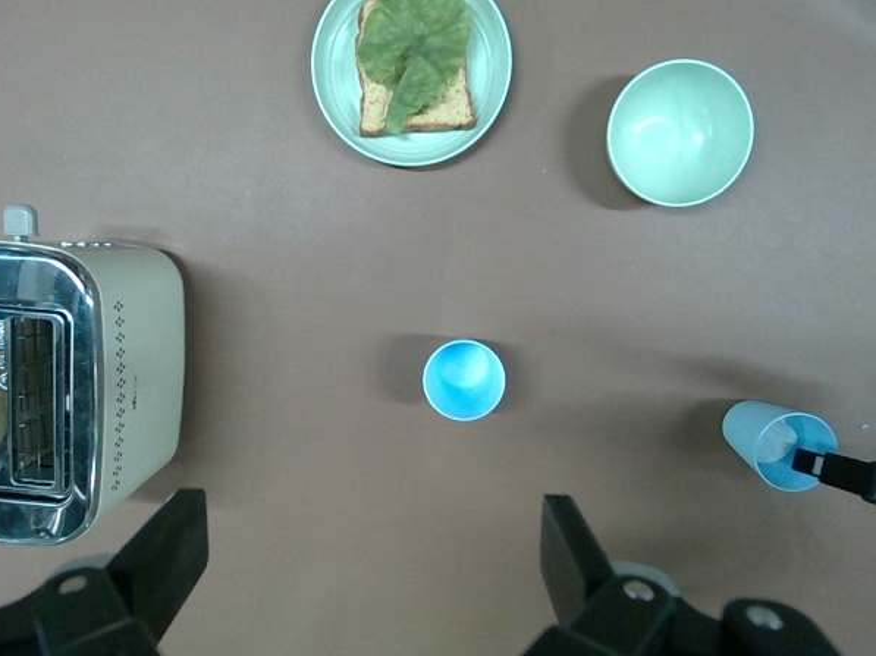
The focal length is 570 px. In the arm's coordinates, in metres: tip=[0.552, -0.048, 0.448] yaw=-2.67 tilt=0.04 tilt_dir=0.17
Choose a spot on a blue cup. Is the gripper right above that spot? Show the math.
Blue cup: at (462, 376)
Going straight down, the gripper lands at: (419, 335)
Gap right in the image ≈ 0.045 m
Gap up in the image ≈ -0.041 m
Image right, in the arm's axes = (cos(yaw), sin(yaw)) = (cos(-2.67), sin(-2.67)) = (-0.891, -0.454)
Image up, in the arm's axes = (-sin(yaw), cos(yaw)) = (0.454, -0.891)
Move = gap right * image right + gap up * image up = 0.045 * (-0.891, -0.454) + (-0.041) * (0.454, -0.891) = (-0.059, 0.016) m
Target = tip + move = (0.552, -0.048) + (-0.059, 0.016) = (0.493, -0.032) m
Distance to move = sqrt((-0.059)^2 + 0.016^2) = 0.061 m
Lined up (within 0.02 m)? 0.061 >= 0.02, so no
